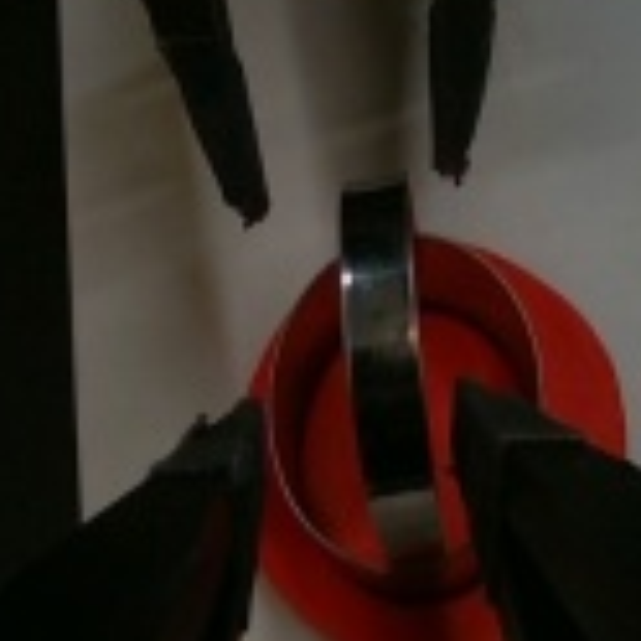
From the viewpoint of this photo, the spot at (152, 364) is 205 millimetres away.
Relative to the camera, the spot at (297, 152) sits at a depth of 218 millimetres.
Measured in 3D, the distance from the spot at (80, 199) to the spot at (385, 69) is 89 millimetres.
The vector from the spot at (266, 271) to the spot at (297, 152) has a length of 28 millimetres.
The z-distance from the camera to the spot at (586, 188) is 200 millimetres.
